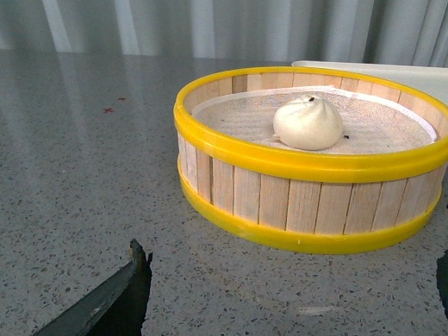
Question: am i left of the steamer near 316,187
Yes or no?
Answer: Yes.

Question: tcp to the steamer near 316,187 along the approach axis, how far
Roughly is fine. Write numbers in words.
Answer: Nine centimetres.

